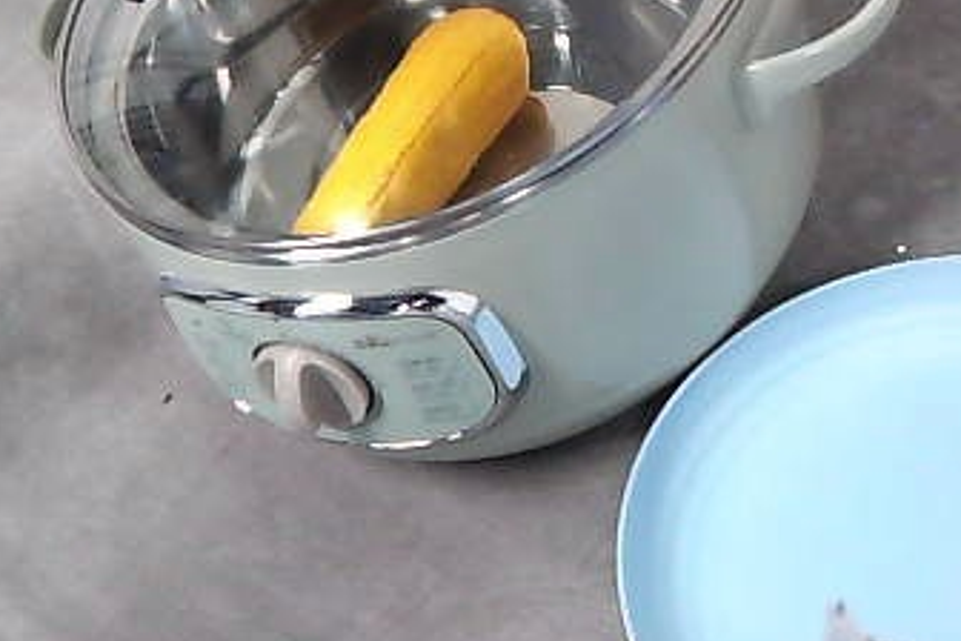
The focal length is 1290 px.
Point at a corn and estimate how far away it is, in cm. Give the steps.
Location: (459, 84)
Opposite edges: (373, 105), (467, 170)
Size in pixels = √((467 - 373)² + (170 - 105)²) = 114 px
True size ≈ 4.1 cm
Depth = focal length · true size / size in pixels = 1290 · 4.1 / 114 = 46.4 cm
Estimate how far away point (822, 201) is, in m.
0.48
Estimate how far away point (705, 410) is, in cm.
42.9
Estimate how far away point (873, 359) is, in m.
0.43
